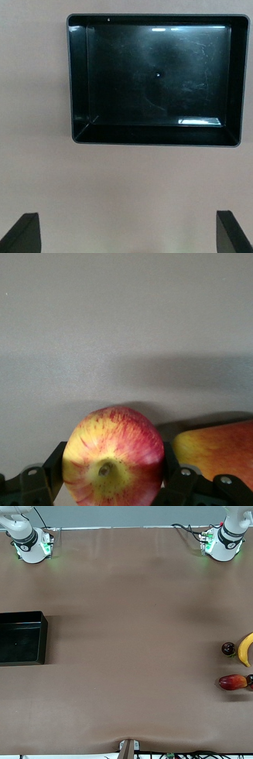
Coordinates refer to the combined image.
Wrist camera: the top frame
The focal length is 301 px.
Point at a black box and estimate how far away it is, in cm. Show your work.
Location: (158, 18)
Opposite edges: (70, 79), (243, 81)
Apparent span = √((243 − 70)² + (81 − 79)²) = 173 px
Physical span ≈ 32.6 cm
Distance from the camera = focal length × physical span ÷ apparent span = 301 × 32.6 ÷ 173 = 56.7 cm
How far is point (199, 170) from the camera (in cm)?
67.9
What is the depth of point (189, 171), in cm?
68.1
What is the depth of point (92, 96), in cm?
65.8
